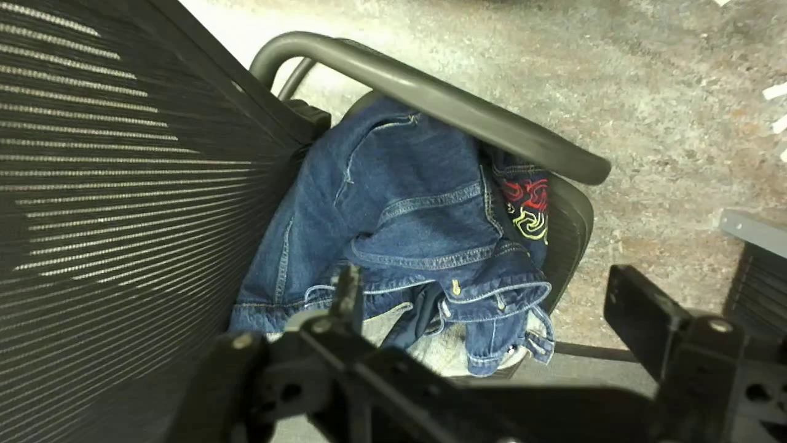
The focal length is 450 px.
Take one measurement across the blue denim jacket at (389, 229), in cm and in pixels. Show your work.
Physical span: about 37.3 cm
Edge pixels: (278, 208), (542, 258)
Span in the image = sqrt((542 - 278)^2 + (258 - 208)^2) = 269 px
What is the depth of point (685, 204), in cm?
109.5
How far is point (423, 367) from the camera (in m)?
0.09
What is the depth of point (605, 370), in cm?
123.5
